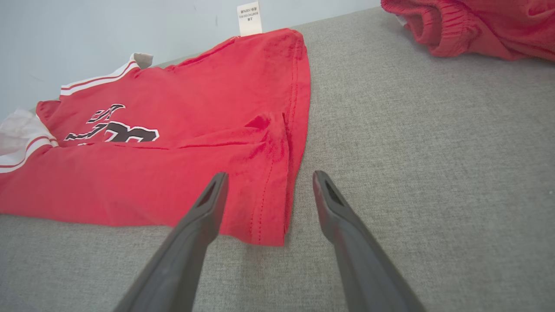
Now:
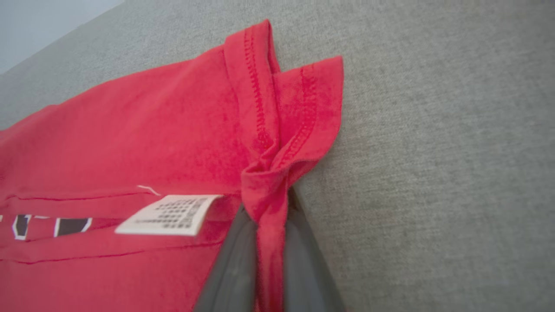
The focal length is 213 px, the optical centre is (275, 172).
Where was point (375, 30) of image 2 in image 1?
[355, 116]
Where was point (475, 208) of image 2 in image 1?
[411, 245]
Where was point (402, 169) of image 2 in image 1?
[363, 213]
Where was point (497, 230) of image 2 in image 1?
[426, 262]
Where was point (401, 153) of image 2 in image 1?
[363, 202]
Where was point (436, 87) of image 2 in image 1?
[392, 159]
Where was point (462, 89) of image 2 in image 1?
[409, 162]
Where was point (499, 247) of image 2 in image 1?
[427, 274]
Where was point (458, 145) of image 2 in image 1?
[403, 200]
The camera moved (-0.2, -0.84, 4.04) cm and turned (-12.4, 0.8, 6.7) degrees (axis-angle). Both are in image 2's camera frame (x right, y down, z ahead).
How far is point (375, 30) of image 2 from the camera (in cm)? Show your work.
Match in image 1: (355, 116)
Lens distortion: small
Without the rotation = (355, 116) rotated by (12.4, -0.8, -6.7) degrees = (348, 53)
Shift in x = 348 - 375 = -27 px
Pixels from centre = 348 - 275 = 73 px
Depth = (focal length * move right - pixels from centre * move ahead) / shift = (213 * (-0.2) - 73 * 4.04) / (-27) = (-42.6 - 294.92) / (-27) = -337.52 / (-27) = 12.5 cm
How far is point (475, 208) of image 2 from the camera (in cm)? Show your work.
Match in image 1: (411, 245)
Lens distortion: too large to triangulate
Estimated depth ≈ 7.9 cm
